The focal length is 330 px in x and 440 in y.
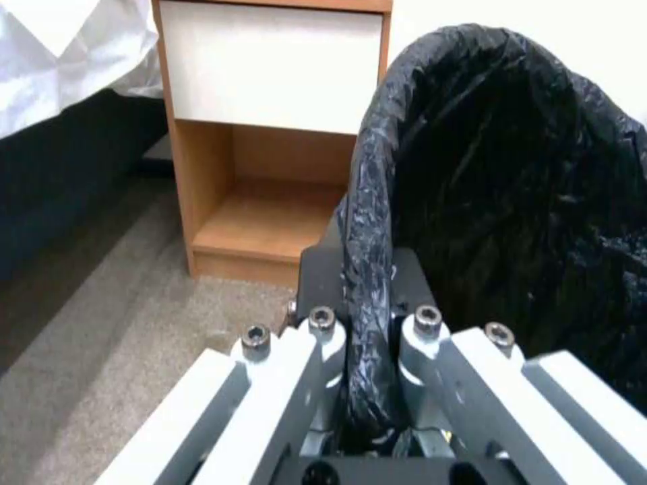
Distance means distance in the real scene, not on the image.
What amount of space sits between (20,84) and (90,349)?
37.9 cm

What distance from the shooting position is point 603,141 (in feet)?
0.594

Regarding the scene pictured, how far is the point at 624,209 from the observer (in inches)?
7.32

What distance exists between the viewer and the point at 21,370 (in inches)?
22.14

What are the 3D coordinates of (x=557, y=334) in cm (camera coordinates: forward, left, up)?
(21.0, -15.1, -4.5)

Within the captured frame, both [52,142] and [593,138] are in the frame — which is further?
[52,142]

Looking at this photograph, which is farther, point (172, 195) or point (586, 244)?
point (172, 195)

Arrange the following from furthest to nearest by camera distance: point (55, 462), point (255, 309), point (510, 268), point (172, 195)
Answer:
point (172, 195) → point (255, 309) → point (55, 462) → point (510, 268)

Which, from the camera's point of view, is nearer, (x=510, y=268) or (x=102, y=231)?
(x=510, y=268)

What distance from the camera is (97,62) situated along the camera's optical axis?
449mm

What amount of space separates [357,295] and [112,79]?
0.526 m

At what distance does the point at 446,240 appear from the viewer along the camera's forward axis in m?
0.210

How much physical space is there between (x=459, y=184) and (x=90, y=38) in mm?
484

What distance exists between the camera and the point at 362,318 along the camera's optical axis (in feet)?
0.306

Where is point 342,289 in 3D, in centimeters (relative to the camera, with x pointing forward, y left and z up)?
(10.4, -0.6, -1.1)

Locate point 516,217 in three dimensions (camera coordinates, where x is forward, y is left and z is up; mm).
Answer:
(206, -123, 11)

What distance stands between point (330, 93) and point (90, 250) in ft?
2.146

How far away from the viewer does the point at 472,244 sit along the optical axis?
8.38 inches

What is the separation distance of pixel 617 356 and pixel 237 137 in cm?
86.6

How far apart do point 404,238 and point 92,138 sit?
57.8 centimetres

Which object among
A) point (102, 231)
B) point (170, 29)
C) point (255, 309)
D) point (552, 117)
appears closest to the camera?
point (552, 117)

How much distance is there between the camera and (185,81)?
57.7 cm

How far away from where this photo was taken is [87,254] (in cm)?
78.2
